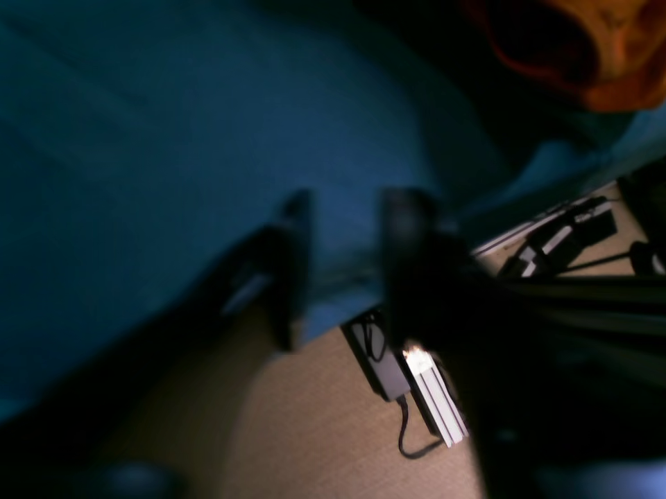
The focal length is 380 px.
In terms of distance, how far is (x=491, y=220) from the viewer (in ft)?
0.646

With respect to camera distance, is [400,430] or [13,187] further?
[400,430]

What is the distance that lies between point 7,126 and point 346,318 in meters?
0.177

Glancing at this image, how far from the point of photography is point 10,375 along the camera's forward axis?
16.7 centimetres

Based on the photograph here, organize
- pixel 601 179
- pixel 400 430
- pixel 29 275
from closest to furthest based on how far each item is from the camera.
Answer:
pixel 29 275, pixel 601 179, pixel 400 430

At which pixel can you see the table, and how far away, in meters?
(82, 139), 0.178 meters

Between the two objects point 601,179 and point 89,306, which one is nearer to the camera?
point 89,306

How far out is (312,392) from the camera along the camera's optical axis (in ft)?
2.977

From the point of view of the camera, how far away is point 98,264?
0.568ft

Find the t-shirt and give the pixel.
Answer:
(602,48)

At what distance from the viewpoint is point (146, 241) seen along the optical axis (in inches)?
6.91

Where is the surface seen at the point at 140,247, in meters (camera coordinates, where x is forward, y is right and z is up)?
(0.175, -0.086, 0.001)

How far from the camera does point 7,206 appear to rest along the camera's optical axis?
0.172 metres

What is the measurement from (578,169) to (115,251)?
240mm

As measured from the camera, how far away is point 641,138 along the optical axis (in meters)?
0.206

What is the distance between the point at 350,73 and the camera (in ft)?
0.625

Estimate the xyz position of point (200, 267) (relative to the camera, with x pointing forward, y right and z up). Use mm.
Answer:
(177, -60, -8)

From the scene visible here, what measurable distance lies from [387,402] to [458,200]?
76.6 cm

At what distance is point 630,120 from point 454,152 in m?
0.111
